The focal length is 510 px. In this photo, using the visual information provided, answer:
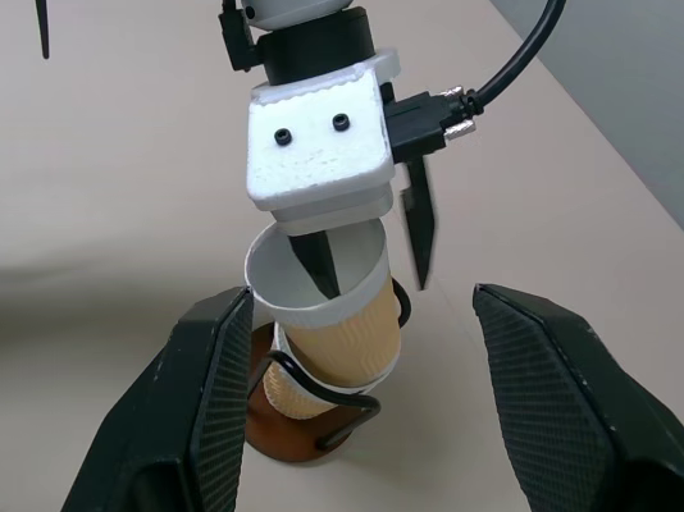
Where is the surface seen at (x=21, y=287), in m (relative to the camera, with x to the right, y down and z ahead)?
(-0.235, 0.023, 0.355)

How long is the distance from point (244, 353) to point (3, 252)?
36.3cm

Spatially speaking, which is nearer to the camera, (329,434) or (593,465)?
(593,465)

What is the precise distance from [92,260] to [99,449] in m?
0.361

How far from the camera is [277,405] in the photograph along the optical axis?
349 millimetres

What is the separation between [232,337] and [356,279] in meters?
0.167

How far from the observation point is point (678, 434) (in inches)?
2.53

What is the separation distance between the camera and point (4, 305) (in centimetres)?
34.6

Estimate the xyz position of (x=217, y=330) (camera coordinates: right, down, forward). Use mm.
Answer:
(-19, 11, 76)

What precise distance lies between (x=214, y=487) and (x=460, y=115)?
0.157 meters

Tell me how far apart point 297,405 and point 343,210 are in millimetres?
192

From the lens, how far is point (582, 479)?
67 mm

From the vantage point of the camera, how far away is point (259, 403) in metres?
0.359

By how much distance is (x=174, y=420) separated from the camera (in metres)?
0.062

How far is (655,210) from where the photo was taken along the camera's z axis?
66.0 cm

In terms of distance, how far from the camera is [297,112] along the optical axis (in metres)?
0.176

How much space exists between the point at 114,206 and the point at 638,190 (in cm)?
62.6

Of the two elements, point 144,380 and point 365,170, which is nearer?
point 144,380

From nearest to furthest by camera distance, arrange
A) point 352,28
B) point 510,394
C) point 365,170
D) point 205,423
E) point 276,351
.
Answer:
point 205,423
point 510,394
point 365,170
point 352,28
point 276,351

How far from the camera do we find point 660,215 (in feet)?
2.153

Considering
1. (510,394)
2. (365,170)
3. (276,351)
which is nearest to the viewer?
(510,394)

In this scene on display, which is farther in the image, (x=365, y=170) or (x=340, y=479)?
(x=340, y=479)

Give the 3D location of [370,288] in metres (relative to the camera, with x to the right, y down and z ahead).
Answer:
(0.013, 0.015, 0.239)
